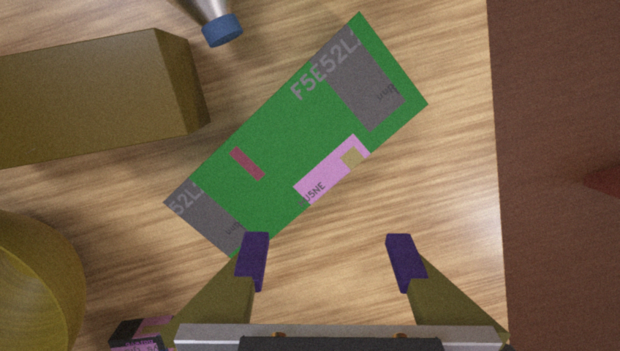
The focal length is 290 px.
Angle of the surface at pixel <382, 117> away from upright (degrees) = 90
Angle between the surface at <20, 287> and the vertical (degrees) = 47
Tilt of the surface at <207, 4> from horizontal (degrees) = 29
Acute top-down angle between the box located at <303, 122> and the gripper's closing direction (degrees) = 43
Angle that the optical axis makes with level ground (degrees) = 71
